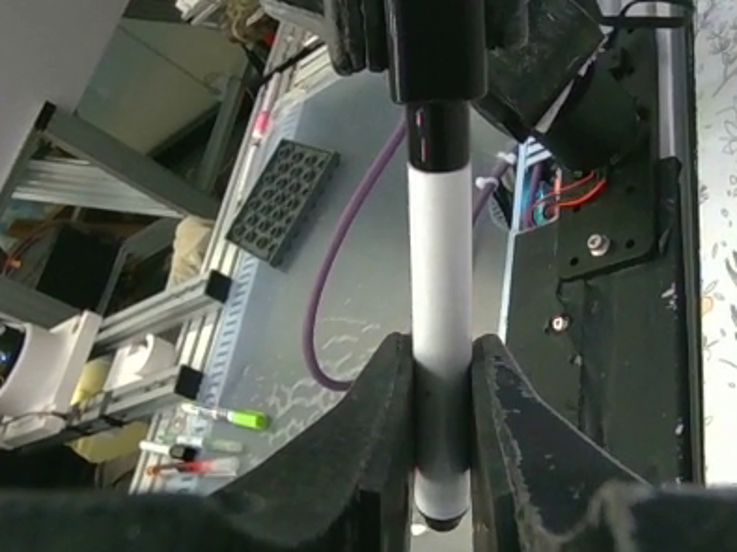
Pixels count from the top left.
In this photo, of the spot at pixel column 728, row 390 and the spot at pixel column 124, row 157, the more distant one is the spot at pixel column 124, row 157.
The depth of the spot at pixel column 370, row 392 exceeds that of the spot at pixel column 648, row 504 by 7 centimeters.
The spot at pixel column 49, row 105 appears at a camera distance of 229 centimeters.
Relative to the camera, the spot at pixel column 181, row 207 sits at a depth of 258 centimeters.
